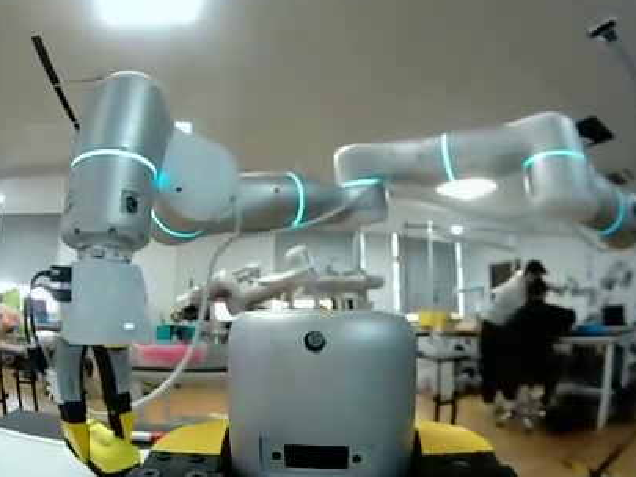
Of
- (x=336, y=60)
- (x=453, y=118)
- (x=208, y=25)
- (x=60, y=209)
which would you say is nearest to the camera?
(x=208, y=25)

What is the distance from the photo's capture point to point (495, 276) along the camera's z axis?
15.748 feet

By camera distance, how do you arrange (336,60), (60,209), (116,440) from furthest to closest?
(60,209) > (336,60) > (116,440)

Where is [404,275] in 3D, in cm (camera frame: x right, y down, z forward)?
(136.4, 57.0, 511.6)

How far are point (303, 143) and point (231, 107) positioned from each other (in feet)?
2.906

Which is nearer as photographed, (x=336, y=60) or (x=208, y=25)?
(x=208, y=25)

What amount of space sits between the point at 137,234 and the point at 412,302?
5.094 metres

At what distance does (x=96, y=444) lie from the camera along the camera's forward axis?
232 millimetres

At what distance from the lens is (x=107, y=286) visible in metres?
0.244

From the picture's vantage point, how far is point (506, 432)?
2000mm

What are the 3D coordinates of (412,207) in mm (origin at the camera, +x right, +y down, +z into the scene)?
(1368, -466, 4725)

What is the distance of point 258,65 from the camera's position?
2.127 meters

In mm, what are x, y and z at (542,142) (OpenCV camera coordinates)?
(366, -173, 445)

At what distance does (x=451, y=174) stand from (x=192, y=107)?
2579 mm

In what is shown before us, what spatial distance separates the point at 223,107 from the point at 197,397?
2760mm

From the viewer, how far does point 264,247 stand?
200.18 inches

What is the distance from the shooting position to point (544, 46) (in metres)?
1.615

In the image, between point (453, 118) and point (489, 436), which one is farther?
point (453, 118)

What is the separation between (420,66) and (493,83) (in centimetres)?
62.7

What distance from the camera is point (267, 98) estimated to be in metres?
2.525

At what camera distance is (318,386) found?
2.69 inches

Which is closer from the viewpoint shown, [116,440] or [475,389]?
[116,440]

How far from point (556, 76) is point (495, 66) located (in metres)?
0.543
